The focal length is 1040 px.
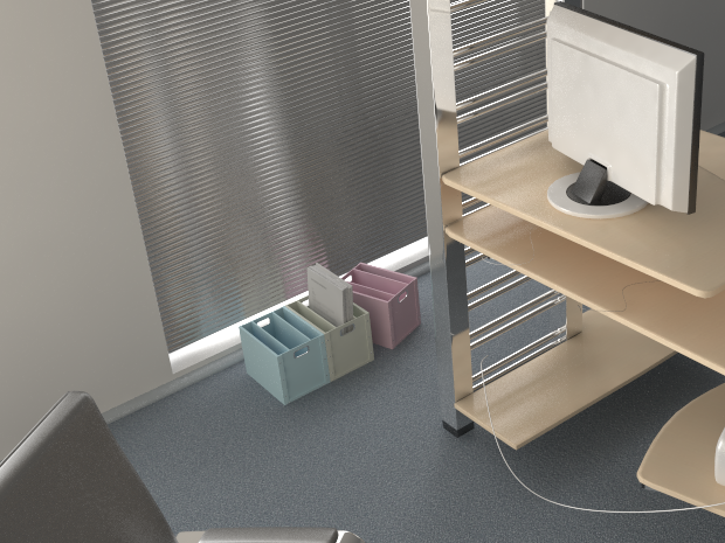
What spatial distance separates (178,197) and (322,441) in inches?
36.1

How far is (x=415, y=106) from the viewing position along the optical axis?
3.86 metres

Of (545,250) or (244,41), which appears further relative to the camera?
(244,41)

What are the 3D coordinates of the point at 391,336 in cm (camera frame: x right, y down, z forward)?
(10, 23, 361)

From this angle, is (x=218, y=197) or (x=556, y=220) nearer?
(x=556, y=220)

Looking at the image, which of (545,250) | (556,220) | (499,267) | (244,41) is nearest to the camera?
(556,220)

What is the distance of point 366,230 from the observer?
3929 millimetres

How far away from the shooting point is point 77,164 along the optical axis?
9.99 feet

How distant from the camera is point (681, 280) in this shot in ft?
7.20

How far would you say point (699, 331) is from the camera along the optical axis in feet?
7.57

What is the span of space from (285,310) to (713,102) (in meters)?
2.46

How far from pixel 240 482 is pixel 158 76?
49.9 inches

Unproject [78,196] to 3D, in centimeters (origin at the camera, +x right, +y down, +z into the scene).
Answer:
(-86, -23, 309)

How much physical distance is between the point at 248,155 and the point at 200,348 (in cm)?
71

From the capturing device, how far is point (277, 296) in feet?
12.4

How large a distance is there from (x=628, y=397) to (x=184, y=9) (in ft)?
6.01

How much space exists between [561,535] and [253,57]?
5.72 feet

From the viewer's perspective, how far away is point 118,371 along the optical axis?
3.40 metres

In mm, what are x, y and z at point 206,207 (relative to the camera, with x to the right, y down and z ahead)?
(-524, -216, 3456)

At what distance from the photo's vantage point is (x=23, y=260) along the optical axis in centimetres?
306

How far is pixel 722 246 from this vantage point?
2.30m

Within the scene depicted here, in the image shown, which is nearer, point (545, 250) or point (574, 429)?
point (545, 250)

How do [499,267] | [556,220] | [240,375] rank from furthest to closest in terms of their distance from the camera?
1. [499,267]
2. [240,375]
3. [556,220]
